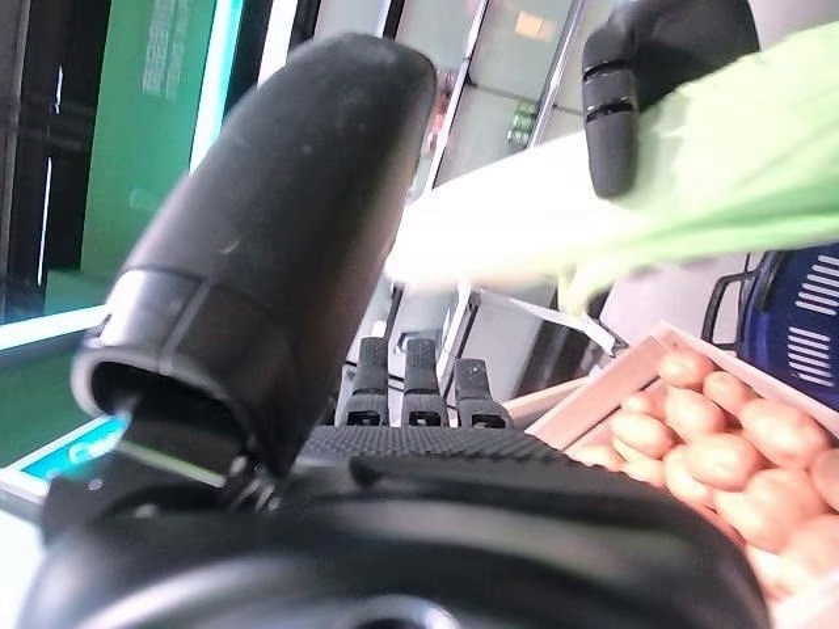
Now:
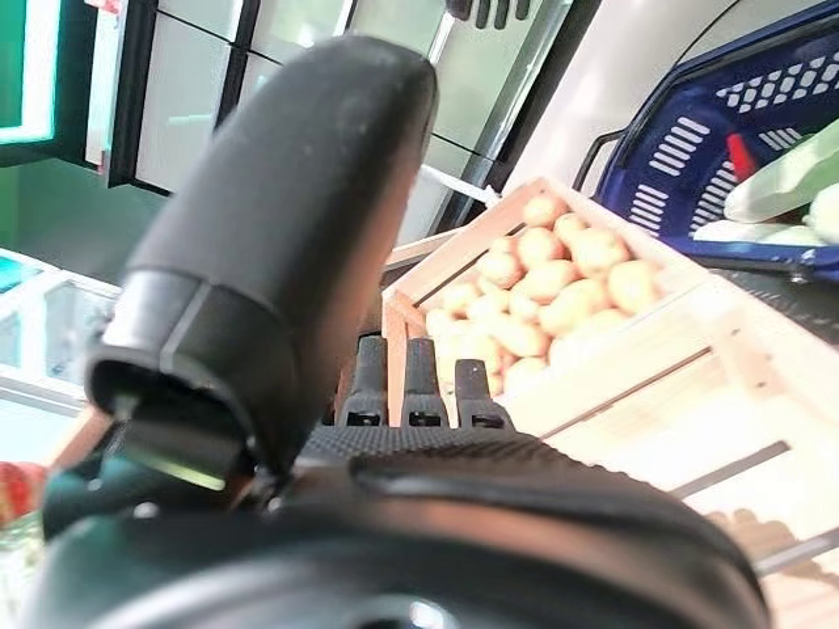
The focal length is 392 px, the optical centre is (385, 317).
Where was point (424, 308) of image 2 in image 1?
hidden
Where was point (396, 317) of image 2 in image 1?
hidden
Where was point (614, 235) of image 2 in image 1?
[796, 408]
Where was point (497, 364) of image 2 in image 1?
hidden
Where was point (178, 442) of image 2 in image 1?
on the gripper
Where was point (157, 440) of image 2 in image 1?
on the gripper
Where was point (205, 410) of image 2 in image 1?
on the gripper
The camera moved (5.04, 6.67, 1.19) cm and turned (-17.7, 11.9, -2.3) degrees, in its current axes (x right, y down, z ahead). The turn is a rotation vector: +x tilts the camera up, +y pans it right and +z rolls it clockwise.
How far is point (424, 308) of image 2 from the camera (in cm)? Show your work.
Match in image 1: hidden, so can't triangulate
Depth ≈ 77.2 cm
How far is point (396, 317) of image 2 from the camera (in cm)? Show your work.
Match in image 1: hidden, so can't triangulate
Depth ≈ 70.4 cm
